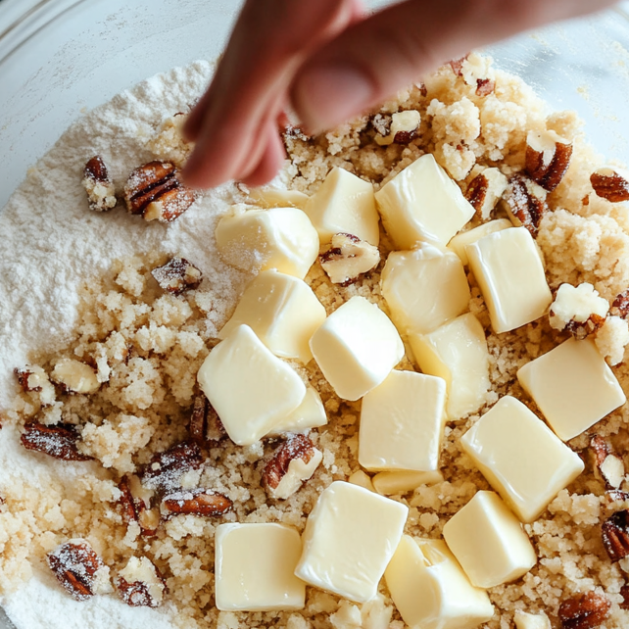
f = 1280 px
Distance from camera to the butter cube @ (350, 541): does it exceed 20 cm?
yes
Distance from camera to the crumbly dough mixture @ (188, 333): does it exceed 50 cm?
no
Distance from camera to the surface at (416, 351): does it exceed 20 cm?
yes
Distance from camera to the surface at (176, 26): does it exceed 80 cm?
no
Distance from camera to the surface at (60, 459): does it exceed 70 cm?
no
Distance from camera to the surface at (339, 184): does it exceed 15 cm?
yes
